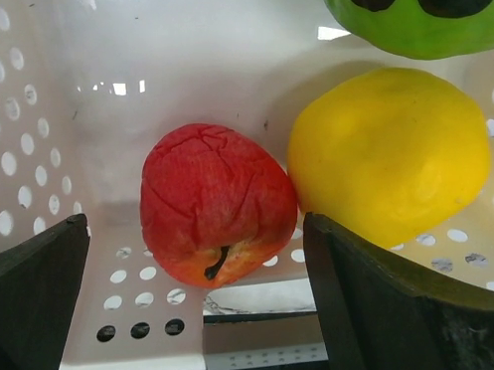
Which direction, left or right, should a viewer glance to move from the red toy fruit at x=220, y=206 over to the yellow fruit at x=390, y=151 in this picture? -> right
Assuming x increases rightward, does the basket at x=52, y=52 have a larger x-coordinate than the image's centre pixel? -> no
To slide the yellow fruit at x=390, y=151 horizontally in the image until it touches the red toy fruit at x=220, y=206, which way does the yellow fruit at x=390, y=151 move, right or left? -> left
